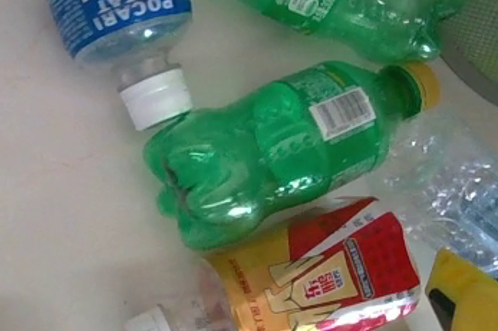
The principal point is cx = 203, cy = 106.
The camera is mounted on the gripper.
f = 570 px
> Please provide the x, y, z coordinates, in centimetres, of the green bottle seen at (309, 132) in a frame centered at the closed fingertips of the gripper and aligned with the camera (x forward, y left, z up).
(15.8, -4.6, 2.3)
